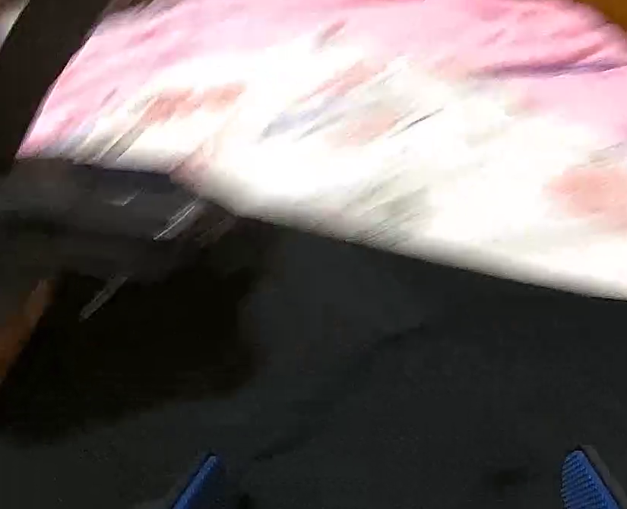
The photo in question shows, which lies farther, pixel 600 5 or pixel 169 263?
pixel 600 5

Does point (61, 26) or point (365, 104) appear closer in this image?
point (61, 26)

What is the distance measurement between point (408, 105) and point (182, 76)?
0.32 metres

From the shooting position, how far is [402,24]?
0.96 metres

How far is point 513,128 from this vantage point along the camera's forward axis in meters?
0.38

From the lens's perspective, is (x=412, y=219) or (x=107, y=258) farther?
(x=412, y=219)

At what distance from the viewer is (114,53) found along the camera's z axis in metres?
0.98

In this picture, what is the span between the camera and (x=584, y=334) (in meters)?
0.17

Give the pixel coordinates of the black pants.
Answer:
(434, 346)

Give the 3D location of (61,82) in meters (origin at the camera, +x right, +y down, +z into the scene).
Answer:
(-0.545, -0.380, 0.847)

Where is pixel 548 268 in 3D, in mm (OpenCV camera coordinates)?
(129, 5, 236)

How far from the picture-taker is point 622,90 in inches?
32.98

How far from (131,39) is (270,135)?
3.082 ft

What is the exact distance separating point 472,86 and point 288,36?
56.2 centimetres

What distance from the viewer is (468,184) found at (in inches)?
12.29

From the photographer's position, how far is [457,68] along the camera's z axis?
0.80 meters

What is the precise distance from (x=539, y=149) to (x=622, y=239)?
0.408 feet

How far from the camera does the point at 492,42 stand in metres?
0.91
